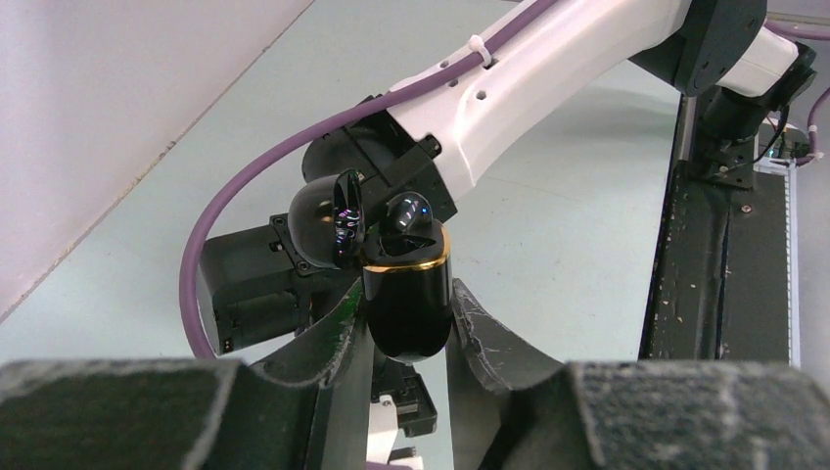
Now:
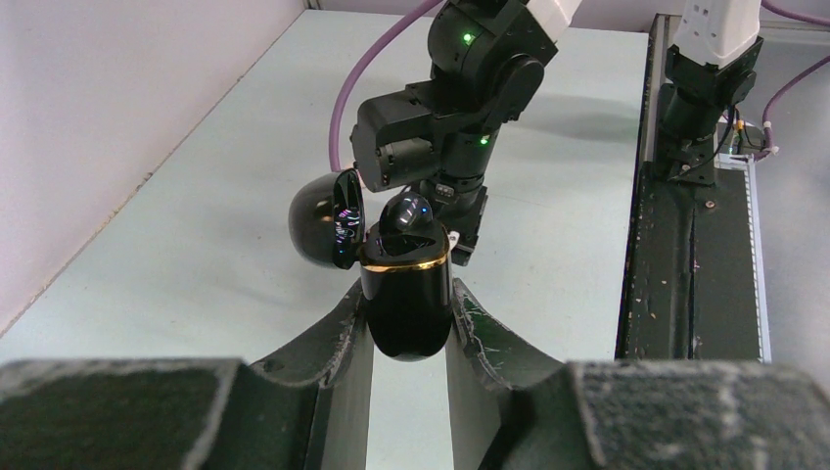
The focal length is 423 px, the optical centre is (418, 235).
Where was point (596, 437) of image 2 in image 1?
on the gripper
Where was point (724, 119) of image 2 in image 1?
[767, 120]
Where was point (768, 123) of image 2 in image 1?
[814, 127]
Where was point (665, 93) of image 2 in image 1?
[706, 92]
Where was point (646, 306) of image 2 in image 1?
[673, 310]
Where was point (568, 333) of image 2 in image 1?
[591, 331]
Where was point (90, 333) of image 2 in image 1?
[112, 299]
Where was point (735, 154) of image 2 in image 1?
[776, 157]
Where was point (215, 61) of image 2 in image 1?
[242, 29]
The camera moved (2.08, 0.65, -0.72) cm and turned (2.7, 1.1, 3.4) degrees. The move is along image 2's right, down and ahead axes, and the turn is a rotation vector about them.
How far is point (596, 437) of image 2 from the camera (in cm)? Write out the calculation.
Match in image 1: it moves with the camera, so can't triangulate
Depth ≈ 3.3 cm
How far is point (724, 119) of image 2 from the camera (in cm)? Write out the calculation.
Match in image 1: (767, 120)
Lens distortion: small
With the camera's turn undone = (767, 120) rotated by (-2.7, -1.1, -3.4) degrees = (743, 123)
Shift in x = 743 - 724 = 19 px
Pixels from centre = 743 - 418 = 325 px
Depth = (focal length × move right - pixels from centre × move ahead) / shift = (423 × 2.08 - 325 × (-0.72)) / 19 = (879.84 - (-234)) / 19 = 1113.84 / 19 = 58.6 cm
